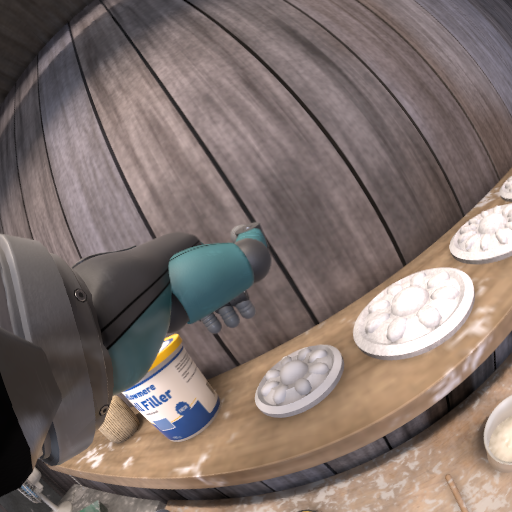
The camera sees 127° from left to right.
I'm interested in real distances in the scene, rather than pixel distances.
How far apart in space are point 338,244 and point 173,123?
337mm

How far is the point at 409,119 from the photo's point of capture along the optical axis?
0.958ft

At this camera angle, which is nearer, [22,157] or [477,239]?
[477,239]

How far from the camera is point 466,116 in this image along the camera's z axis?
0.900ft

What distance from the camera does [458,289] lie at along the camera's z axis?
16.7 cm

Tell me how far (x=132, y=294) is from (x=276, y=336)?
0.319 meters

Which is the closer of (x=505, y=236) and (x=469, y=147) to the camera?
(x=505, y=236)

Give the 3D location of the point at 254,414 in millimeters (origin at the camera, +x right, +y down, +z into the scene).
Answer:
(-2, 172, 210)

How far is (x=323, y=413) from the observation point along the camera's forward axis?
6.34 inches

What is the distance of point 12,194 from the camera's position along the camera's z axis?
15.64 inches

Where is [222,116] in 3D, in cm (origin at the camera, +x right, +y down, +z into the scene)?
(-5.4, -22.6, 32.5)

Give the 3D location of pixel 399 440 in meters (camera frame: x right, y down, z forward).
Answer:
(0.340, 0.437, 0.348)

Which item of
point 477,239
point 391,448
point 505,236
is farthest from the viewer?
point 391,448

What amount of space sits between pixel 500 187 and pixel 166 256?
0.550 m

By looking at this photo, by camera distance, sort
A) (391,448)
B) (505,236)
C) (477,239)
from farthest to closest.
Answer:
(391,448), (477,239), (505,236)

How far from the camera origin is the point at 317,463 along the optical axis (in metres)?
0.128

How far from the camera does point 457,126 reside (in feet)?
0.913

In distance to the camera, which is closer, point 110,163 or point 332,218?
point 332,218

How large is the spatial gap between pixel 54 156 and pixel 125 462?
62.8 cm

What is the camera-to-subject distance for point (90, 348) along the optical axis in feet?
0.133

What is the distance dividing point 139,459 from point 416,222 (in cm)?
53.8

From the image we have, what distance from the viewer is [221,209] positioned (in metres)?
0.341

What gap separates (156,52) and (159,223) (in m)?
0.381
